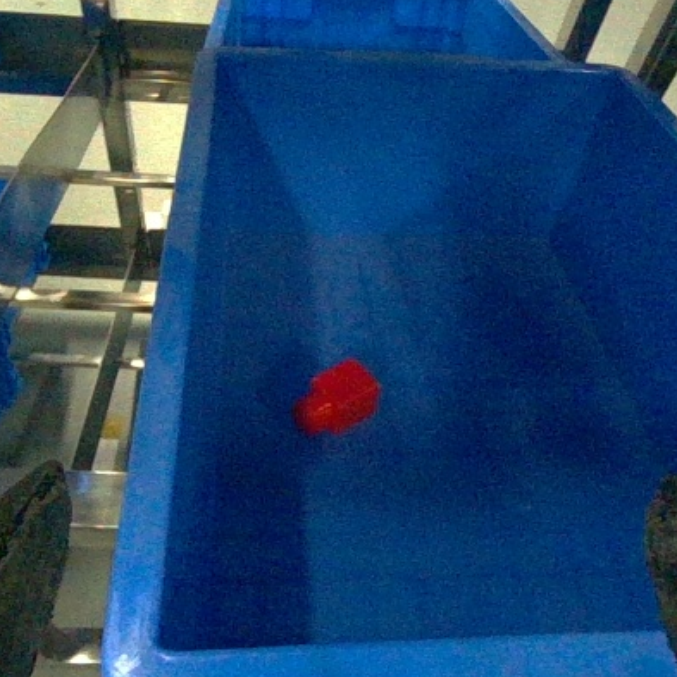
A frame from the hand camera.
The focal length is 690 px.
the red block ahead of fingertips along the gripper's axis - 30 cm.
